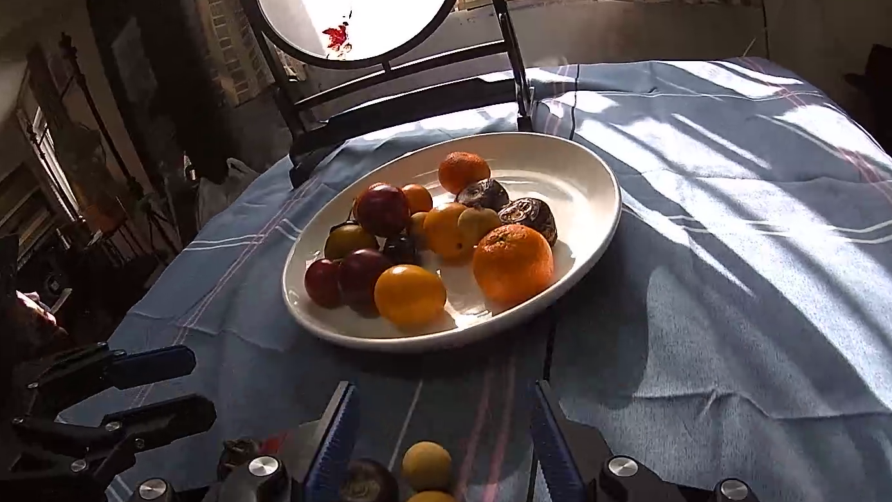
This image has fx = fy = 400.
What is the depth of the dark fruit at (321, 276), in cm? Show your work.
Real size ≈ 3.3 cm
Edges: (321, 259), (323, 307)
Apparent size = √((323 - 321)² + (307 - 259)²) = 48 px
Depth = focal length · real size / apparent size = 400 · 3.3 / 48 = 27.5 cm
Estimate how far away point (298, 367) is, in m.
0.255
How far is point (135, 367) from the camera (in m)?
0.170
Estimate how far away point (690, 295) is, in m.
0.193
